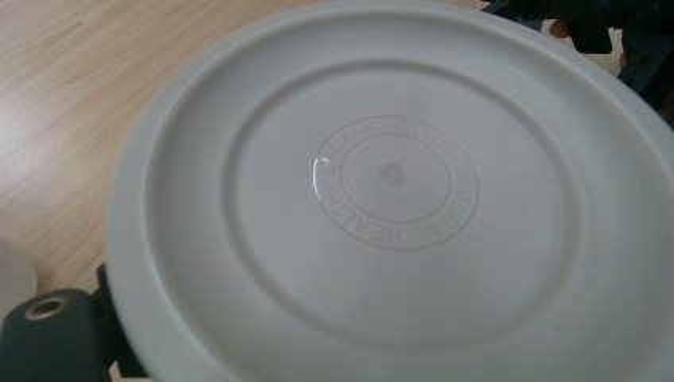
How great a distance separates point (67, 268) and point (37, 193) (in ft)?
0.170

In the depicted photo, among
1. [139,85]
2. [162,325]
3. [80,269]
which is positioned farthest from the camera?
[139,85]

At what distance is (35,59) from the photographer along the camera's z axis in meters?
0.234

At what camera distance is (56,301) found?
6.2 cm

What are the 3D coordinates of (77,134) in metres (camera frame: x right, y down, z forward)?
(-0.147, -0.032, 0.194)

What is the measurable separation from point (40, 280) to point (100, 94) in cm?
12.0

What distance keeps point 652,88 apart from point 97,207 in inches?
9.09

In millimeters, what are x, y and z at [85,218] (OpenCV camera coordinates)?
(-120, 13, 163)

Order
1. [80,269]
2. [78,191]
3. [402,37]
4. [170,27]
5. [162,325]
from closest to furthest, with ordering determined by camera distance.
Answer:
1. [162,325]
2. [402,37]
3. [80,269]
4. [78,191]
5. [170,27]

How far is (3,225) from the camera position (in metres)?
0.162

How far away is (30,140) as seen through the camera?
192 millimetres

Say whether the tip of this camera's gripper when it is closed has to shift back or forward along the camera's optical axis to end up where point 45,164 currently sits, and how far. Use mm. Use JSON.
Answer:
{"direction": "forward", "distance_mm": 69}

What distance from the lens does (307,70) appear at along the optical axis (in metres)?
0.117

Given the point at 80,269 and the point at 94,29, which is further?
the point at 94,29

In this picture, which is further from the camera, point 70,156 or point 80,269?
point 70,156

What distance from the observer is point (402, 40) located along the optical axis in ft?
0.403

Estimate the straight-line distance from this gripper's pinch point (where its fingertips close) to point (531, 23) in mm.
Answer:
145

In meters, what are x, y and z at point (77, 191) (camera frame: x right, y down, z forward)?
(-0.130, 0.000, 0.172)

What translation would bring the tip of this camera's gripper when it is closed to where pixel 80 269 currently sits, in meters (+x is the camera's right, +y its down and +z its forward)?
(-0.121, 0.027, 0.035)

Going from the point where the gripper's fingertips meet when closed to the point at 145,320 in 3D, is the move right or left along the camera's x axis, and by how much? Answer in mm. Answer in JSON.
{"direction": "left", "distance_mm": 45}

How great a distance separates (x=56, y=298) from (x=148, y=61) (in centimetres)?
21.4

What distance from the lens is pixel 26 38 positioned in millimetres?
248

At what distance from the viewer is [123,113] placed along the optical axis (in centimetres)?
20.2

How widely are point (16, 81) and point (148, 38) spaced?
8.5cm

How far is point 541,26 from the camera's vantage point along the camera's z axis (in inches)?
6.90

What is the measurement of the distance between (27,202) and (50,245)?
32mm

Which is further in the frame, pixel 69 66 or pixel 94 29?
pixel 94 29
